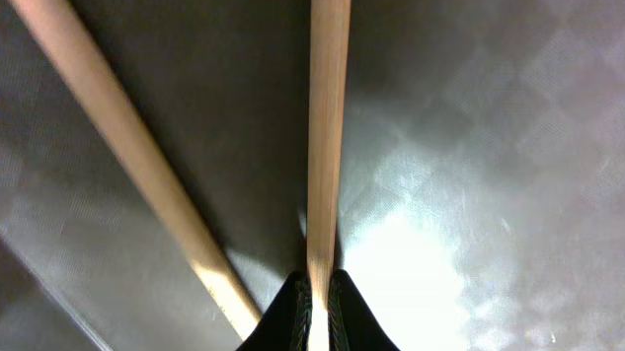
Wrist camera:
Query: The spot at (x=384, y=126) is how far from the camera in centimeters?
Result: 7.4 cm
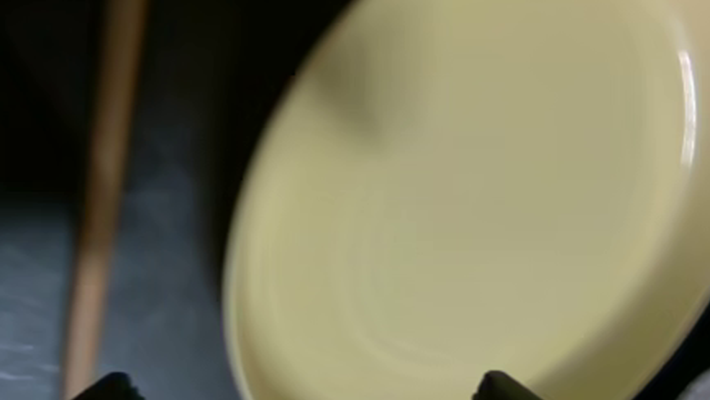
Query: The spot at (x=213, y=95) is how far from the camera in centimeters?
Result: 12.1 cm
